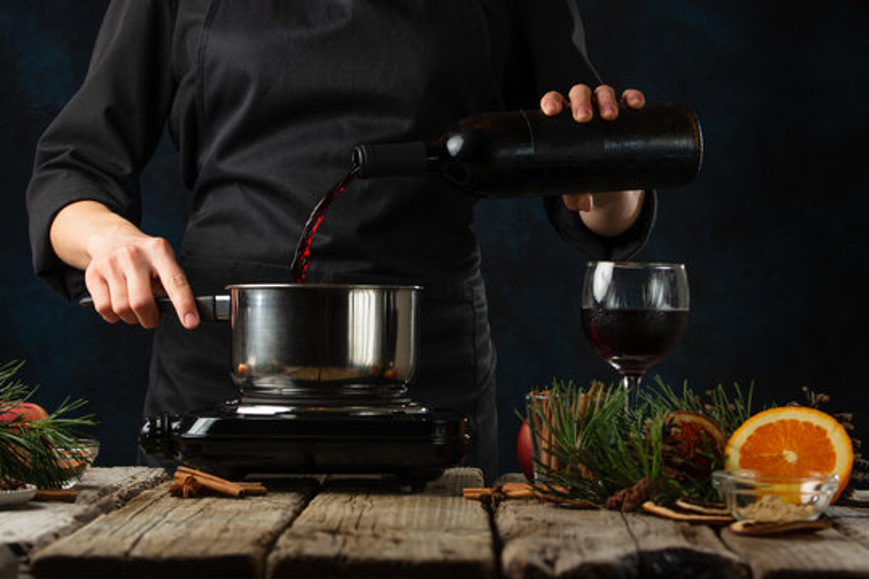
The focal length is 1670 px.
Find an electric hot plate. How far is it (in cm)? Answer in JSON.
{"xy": [313, 438], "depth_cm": 131.3}
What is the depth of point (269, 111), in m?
1.802
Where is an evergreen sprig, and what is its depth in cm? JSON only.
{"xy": [623, 439], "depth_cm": 131.0}
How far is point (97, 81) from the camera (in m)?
1.844
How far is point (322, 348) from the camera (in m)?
1.302
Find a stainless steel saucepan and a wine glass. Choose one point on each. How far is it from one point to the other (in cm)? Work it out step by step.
Stainless steel saucepan: at (317, 338), depth ≈ 130.0 cm
Wine glass: at (634, 316), depth ≈ 140.0 cm
Offset in the image plane ≈ 25.9 cm
Depth offset = 140.0 − 130.0 = 10.0 cm
Distance = √(offset in the image plane² + depth offset²) = √(25.9² + 10.0²) = 27.8 cm
